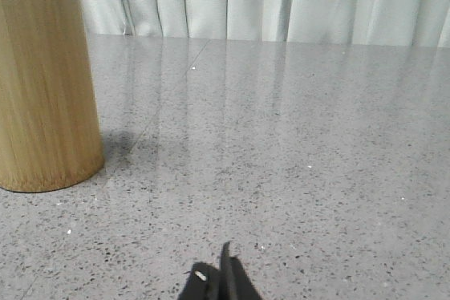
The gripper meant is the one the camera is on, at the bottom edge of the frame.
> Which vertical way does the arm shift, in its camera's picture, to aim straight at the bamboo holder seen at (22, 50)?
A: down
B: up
B
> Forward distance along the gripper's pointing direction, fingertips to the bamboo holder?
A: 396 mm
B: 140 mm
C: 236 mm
B
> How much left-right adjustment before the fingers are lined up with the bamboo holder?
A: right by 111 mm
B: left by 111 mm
B
